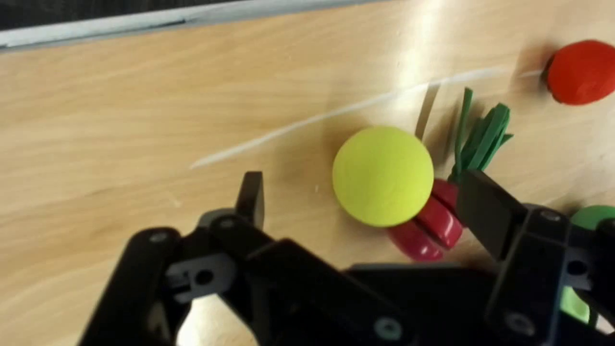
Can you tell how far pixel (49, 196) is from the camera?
I'd estimate 19.0 cm.
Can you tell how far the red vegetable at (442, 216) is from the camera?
I'd estimate 22.2 cm.
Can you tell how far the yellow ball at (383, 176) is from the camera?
I'd estimate 19.0 cm.
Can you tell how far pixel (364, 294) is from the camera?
I'd estimate 7.5 cm.
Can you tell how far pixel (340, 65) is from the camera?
I'd estimate 21.6 cm.
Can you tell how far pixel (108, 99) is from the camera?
I'd estimate 18.5 cm.
